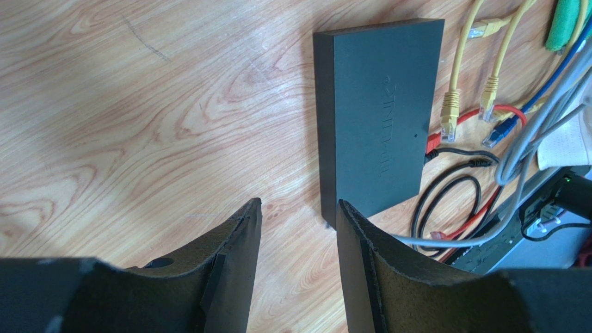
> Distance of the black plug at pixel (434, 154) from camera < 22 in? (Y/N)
Y.
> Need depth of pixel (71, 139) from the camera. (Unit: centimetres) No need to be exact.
Roughly 16 cm.
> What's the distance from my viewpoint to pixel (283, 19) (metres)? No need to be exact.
I'd say 0.19 m.
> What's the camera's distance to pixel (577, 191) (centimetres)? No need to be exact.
50 cm from the camera.
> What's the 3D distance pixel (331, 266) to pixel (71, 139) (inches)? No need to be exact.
My estimate is 10 in.
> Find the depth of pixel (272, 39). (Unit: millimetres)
Close to 191 mm.
